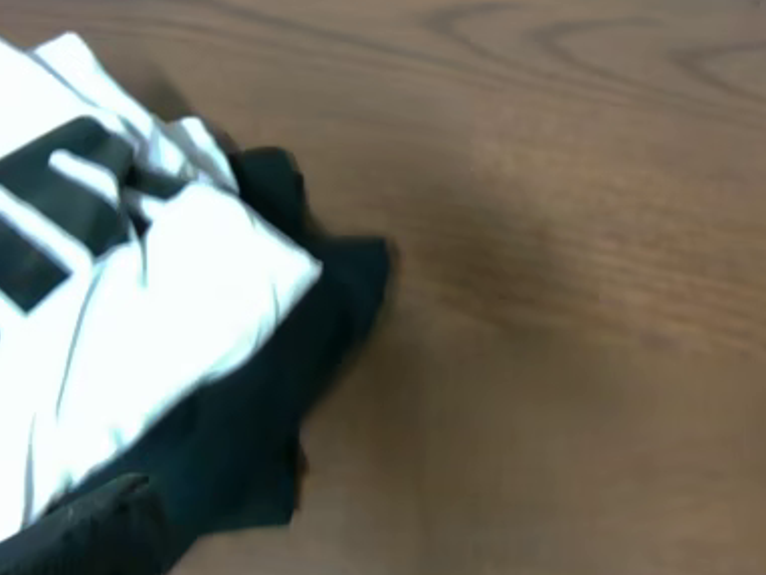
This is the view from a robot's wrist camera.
Operator check: the T-shirt seen at 61,278 left or right of TCP?
(1) left (2) right
Answer:
(1)
What's the distance to the T-shirt seen at 61,278 from the camera position?
(1) 36.0 centimetres (2) 22.8 centimetres
Answer:
(2)
